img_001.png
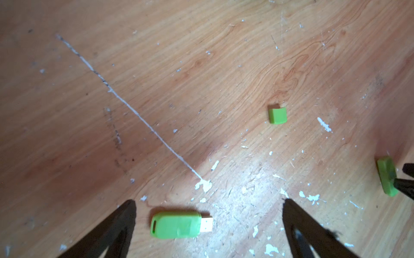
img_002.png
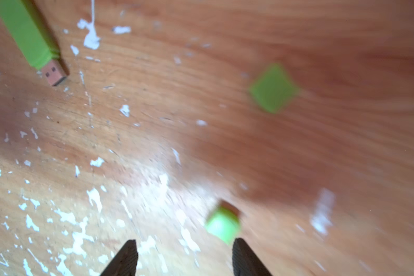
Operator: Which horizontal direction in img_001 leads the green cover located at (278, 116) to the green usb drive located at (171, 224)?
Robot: left
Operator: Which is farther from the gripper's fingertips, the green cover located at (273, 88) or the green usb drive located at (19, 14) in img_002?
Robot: green usb drive
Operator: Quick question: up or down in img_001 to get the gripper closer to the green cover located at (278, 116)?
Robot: up
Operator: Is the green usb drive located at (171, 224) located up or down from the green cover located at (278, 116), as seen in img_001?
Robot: down
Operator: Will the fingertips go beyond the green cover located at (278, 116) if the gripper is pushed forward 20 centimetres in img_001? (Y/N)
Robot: Y
